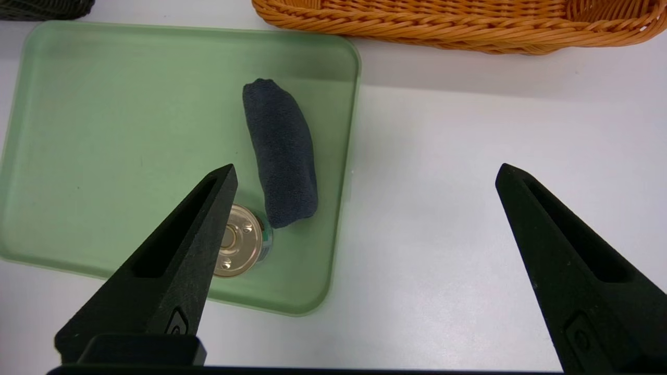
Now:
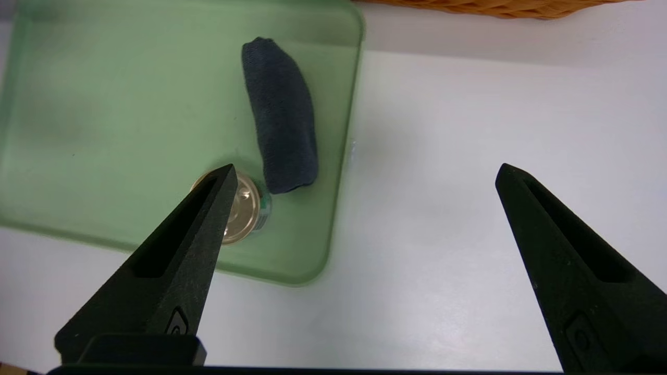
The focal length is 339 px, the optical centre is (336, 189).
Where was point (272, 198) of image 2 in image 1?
[273, 231]
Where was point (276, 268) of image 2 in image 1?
[279, 298]
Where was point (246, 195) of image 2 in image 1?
[248, 228]
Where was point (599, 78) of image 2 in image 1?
[584, 110]
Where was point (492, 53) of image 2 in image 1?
[483, 87]
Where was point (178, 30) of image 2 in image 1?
[181, 67]
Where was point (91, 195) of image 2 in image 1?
[96, 228]
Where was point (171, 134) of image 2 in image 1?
[174, 168]
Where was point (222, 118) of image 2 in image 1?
[224, 152]
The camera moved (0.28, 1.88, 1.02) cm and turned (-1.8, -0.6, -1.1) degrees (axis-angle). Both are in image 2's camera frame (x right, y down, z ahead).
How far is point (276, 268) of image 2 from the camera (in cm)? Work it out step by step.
Match in image 1: (279, 298)
Lens distortion: small
With the camera's turn undone = (279, 298) rotated by (1.8, 0.6, 1.1) degrees = (281, 285)
Parallax in y = 285 - 268 = 17 px
Pixels from centre = 285 - 189 = 96 px
Depth = (focal length * move down - pixels from centre * move ahead) / parallax = (339 * 1.88 - 96 * 1.02) / 17 = (637.32 - 97.92) / 17 = 539.4 / 17 = 31.7 cm
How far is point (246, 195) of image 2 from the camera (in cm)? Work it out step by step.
Match in image 1: (248, 228)
Lens distortion: small
With the camera's turn undone = (248, 228) rotated by (1.8, 0.6, 1.1) degrees = (251, 216)
Parallax in y = 216 - 195 = 21 px
Pixels from centre = 216 - 189 = 27 px
Depth = (focal length * move down - pixels from centre * move ahead) / parallax = (339 * 1.88 - 27 * 1.02) / 21 = (637.32 - 27.54) / 21 = 609.78 / 21 = 29.0 cm
